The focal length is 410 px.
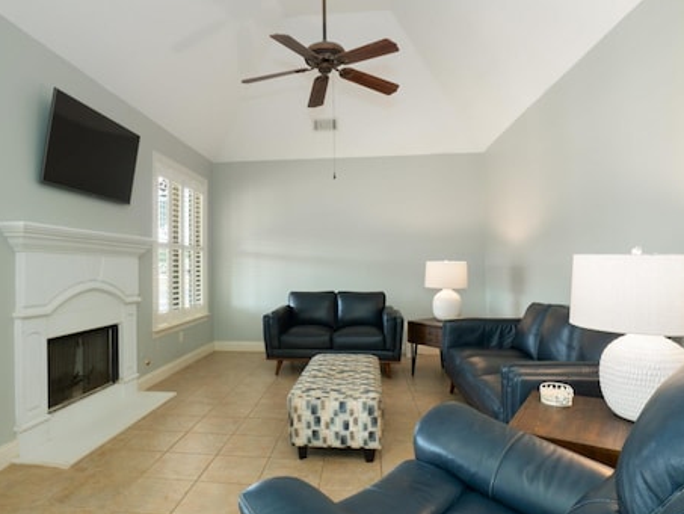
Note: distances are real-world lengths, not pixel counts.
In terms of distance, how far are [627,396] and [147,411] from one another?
3217 millimetres

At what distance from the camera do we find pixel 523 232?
4326 millimetres

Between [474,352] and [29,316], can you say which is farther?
[474,352]

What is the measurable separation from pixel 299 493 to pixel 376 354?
3405 millimetres

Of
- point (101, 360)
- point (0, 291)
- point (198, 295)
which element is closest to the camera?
point (0, 291)

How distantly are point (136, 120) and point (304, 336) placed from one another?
9.07 feet

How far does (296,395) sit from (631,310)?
5.94 feet

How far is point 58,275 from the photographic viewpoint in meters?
2.71

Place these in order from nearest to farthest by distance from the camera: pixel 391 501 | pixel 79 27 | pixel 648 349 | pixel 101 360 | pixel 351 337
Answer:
pixel 391 501, pixel 648 349, pixel 79 27, pixel 101 360, pixel 351 337

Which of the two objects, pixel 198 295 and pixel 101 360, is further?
pixel 198 295

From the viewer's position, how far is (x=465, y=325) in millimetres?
3780

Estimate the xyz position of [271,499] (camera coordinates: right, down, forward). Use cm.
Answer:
(-18, 61, 101)

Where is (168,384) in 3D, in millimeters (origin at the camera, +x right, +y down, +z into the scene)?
(-1804, 1319, 4073)

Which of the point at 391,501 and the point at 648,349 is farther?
the point at 648,349

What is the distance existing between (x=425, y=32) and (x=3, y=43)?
3.65m

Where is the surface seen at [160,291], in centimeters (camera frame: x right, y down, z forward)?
(-200, 38, 434)

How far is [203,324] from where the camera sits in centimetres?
535

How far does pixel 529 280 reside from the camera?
13.7 ft

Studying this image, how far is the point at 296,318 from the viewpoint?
5090 millimetres

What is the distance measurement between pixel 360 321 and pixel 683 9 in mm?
3789

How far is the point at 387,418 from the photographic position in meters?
3.29

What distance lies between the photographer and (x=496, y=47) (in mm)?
3635

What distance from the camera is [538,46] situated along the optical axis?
10.8 feet
